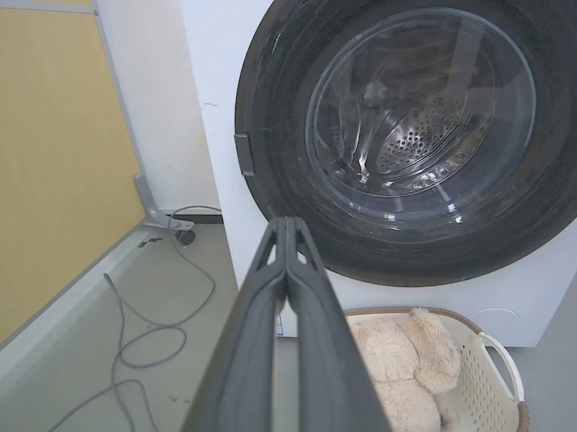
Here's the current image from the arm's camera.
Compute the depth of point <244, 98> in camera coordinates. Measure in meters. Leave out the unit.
0.381
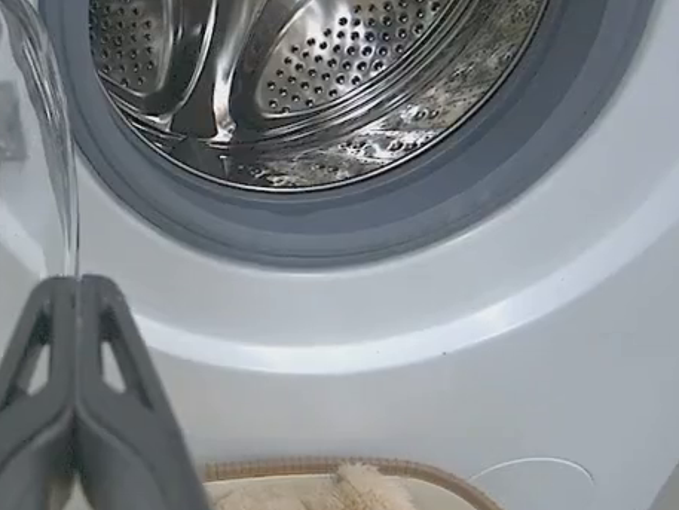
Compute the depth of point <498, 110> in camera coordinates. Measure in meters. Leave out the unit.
0.521
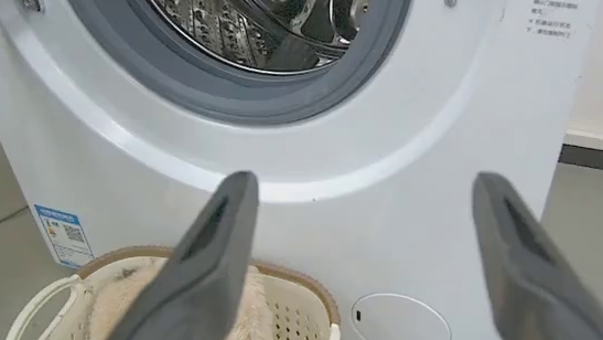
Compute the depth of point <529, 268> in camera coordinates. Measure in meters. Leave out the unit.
0.082
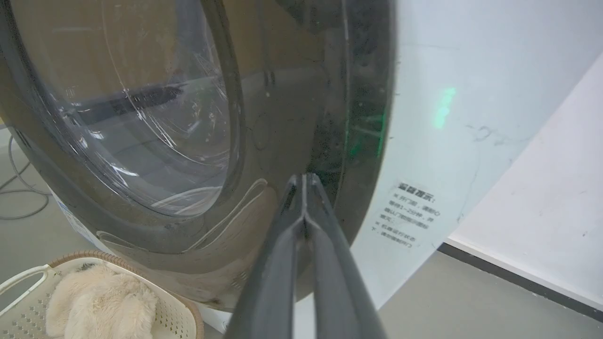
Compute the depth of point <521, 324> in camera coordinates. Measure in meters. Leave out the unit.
0.632
